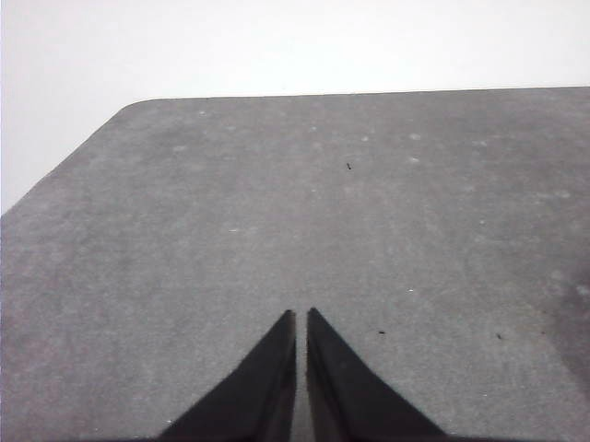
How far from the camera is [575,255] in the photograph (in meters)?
0.332

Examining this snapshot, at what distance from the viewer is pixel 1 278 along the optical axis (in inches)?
12.83

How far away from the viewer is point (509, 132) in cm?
54.8

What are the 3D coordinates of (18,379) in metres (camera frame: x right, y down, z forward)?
(-0.167, 0.094, 0.247)

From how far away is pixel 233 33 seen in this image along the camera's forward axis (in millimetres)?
653

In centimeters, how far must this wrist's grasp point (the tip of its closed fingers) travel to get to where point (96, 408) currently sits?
17.3

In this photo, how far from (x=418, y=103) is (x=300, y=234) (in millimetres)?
396

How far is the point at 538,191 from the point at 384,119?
0.250m

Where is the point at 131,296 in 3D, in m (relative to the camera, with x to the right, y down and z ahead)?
(-0.124, 0.054, 0.306)

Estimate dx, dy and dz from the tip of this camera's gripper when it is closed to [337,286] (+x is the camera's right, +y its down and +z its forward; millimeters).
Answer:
(25, 19, 185)

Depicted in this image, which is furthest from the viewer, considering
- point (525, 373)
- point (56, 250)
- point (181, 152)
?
point (181, 152)

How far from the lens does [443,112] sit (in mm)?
620

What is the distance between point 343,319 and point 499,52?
59.9cm

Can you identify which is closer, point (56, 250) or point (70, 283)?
point (70, 283)

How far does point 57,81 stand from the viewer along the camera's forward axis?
2.226 ft

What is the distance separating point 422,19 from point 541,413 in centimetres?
59.8

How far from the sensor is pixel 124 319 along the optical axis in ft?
0.938

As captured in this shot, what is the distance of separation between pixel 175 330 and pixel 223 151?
0.967ft

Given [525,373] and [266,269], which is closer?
[525,373]

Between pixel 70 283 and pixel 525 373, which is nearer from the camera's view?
pixel 525 373

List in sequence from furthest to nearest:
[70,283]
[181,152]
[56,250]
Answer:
[181,152], [56,250], [70,283]

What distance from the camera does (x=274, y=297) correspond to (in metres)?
0.300

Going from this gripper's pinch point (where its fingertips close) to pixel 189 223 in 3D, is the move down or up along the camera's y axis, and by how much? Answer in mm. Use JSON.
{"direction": "up", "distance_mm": 28}

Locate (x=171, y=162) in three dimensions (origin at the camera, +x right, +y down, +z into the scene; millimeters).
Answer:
(-155, -70, 498)

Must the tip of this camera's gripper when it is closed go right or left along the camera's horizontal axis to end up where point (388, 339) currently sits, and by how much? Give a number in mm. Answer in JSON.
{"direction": "right", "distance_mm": 54}

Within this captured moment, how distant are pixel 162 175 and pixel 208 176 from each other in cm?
5.2

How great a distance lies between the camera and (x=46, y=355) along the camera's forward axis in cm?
26.2
